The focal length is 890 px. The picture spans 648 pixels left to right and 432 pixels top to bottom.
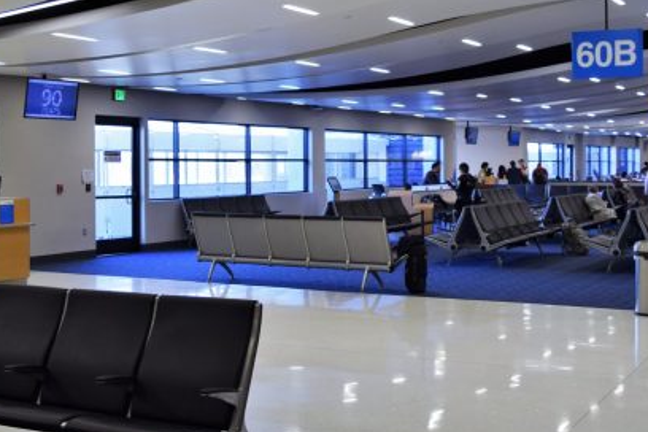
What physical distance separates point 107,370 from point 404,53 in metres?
12.6

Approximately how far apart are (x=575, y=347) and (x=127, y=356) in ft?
15.6

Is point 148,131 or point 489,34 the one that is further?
point 148,131

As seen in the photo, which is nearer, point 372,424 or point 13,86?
point 372,424

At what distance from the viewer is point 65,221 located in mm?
17862

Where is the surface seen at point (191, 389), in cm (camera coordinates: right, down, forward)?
(-65, 85, 446)

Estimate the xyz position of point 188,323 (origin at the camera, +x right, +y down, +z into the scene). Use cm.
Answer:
(-70, 55, 466)

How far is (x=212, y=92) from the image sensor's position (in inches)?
832

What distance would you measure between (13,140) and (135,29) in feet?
20.1

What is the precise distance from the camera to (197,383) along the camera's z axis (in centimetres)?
445

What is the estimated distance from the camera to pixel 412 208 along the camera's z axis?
2229 centimetres

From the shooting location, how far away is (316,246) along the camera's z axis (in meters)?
12.5

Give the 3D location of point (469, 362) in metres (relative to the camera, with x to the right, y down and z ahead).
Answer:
(1.22, 1.23, 7.52)

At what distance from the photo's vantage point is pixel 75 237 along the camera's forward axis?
18.2m

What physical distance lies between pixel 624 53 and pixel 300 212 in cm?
1417

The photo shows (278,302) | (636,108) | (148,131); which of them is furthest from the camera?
(636,108)

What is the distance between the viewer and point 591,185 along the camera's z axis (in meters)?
28.0

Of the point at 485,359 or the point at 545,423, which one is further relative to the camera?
the point at 485,359

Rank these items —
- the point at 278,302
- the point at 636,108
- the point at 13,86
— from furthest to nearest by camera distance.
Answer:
the point at 636,108
the point at 13,86
the point at 278,302

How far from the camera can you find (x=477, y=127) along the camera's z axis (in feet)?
124

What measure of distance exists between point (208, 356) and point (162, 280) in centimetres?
927

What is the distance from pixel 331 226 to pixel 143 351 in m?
7.65

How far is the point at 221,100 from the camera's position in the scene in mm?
22389
